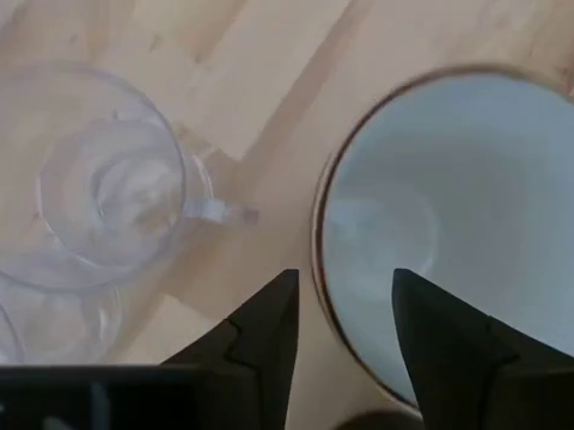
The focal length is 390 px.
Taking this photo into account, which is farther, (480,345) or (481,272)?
(481,272)

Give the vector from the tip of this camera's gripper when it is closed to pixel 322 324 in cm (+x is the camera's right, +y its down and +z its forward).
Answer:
(0.1, 4.1, 10.2)

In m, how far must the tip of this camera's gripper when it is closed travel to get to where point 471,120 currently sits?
0.06

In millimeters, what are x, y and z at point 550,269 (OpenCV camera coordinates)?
(88, 18, 122)

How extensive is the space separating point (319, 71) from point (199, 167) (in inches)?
3.42

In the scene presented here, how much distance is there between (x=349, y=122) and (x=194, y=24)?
0.334ft

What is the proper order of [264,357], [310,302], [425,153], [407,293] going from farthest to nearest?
[310,302]
[425,153]
[407,293]
[264,357]

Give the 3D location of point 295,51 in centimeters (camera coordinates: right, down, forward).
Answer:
(0.5, -9.2, 21.8)

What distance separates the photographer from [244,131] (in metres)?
0.22

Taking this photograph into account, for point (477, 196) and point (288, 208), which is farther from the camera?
point (288, 208)

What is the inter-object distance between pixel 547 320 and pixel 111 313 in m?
0.20

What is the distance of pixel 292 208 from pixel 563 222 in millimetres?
131

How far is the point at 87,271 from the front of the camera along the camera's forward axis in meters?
0.21

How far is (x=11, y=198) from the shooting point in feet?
0.71

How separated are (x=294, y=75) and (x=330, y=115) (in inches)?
1.17

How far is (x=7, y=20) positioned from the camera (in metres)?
0.22

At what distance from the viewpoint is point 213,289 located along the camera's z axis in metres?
0.22

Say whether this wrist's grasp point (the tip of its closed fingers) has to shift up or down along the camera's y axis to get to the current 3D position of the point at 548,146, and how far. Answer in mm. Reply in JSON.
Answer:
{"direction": "up", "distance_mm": 40}

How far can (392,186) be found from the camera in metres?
0.17

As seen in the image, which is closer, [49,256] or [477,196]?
[477,196]

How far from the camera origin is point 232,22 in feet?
0.72

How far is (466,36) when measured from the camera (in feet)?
0.73

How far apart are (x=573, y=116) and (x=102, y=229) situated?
8.51 inches

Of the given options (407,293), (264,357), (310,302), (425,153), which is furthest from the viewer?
(310,302)

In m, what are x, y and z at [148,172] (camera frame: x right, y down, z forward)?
(-0.075, -0.023, 0.219)

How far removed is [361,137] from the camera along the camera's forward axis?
0.349 feet

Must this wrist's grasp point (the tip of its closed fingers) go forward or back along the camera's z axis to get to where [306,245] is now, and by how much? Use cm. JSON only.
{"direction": "forward", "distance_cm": 10.6}
